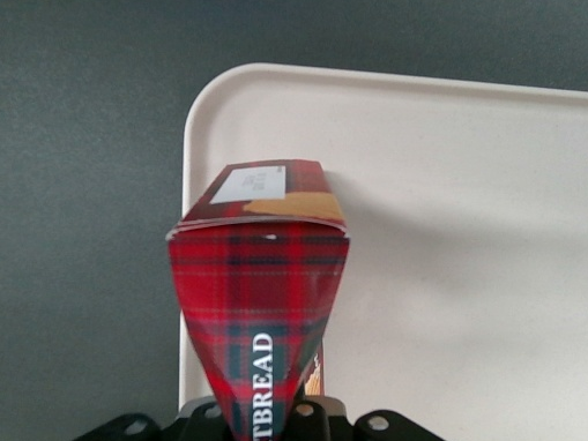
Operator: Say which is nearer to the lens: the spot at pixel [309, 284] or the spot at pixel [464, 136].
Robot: the spot at pixel [309, 284]
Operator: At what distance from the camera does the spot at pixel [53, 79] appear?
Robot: 20.4 cm
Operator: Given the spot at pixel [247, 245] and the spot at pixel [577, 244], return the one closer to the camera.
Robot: the spot at pixel [247, 245]
